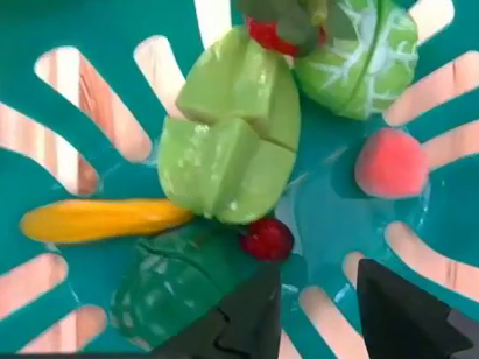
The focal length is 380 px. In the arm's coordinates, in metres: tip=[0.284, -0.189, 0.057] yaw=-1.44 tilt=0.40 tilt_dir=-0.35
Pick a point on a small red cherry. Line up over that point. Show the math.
Small red cherry: at (267, 244)
Spot straight below the gripper: (285, 254)
Gap right in the image ≈ -0.011 m
Gap up in the image ≈ 0.007 m
Image right, in the arm's axes = (cos(yaw), sin(yaw)) = (cos(-1.44), sin(-1.44)) = (0.130, -0.991)
Image up, in the arm's axes = (-sin(yaw), cos(yaw)) = (0.991, 0.130)
Move = gap right × image right + gap up × image up = -0.011 × (0.130, -0.991) + 0.007 × (0.991, 0.130) = (0.006, 0.012) m
Goal = tip + move = (0.284, -0.189) + (0.006, 0.012) = (0.290, -0.177) m
Distance to move = √(0.006² + 0.012²) = 0.013 m
Lined up before the move (within 0.02 m)? 0.013 < 0.02, so yes
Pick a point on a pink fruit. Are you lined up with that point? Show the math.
Pink fruit: at (391, 170)
Spot straight below the gripper: (285, 254)
Gap right in the image ≈ 0.040 m
Gap up in the image ≈ 0.037 m
Image right, in the arm's axes = (cos(yaw), sin(yaw)) = (cos(-1.44), sin(-1.44)) = (0.130, -0.991)
Image up, in the arm's axes = (-sin(yaw), cos(yaw)) = (0.991, 0.130)
Move = gap right × image right + gap up × image up = 0.040 × (0.130, -0.991) + 0.037 × (0.991, 0.130) = (0.042, -0.035) m
Goal = tip + move = (0.284, -0.189) + (0.042, -0.035) = (0.326, -0.224) m
Distance to move = √(0.042² + (-0.035)²) = 0.055 m
Lined up (within 0.02 m)? 0.055 ≥ 0.02, so no
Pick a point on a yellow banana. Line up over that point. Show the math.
Yellow banana: at (72, 220)
Spot straight below the gripper: (285, 254)
Gap right in the image ≈ -0.088 m
Gap up in the image ≈ 0.016 m
Image right, in the arm's axes = (cos(yaw), sin(yaw)) = (cos(-1.44), sin(-1.44)) = (0.130, -0.991)
Image up, in the arm's axes = (-sin(yaw), cos(yaw)) = (0.991, 0.130)
Move = gap right × image right + gap up × image up = -0.088 × (0.130, -0.991) + 0.016 × (0.991, 0.130) = (0.004, 0.089) m
Goal = tip + move = (0.284, -0.189) + (0.004, 0.089) = (0.288, -0.100) m
Distance to move = √(0.004² + 0.089²) = 0.089 m
Lined up before the move (within 0.02 m)? 0.089 ≥ 0.02, so no
